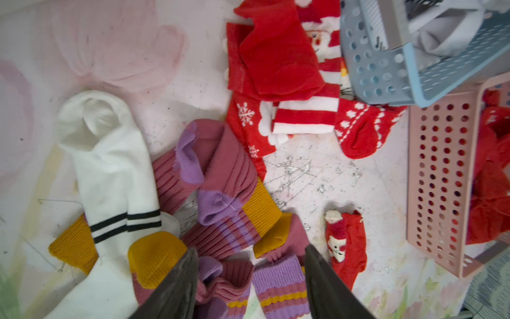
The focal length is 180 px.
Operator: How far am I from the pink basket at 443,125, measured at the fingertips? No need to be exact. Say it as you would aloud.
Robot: Thirty-four centimetres
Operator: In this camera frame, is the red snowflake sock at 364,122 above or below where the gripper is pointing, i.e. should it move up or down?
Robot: Up
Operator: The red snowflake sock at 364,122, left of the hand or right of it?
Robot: Right
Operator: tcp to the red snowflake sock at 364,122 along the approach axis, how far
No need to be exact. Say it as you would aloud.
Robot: Eighteen centimetres
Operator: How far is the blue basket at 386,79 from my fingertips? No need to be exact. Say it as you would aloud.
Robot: Twenty-three centimetres
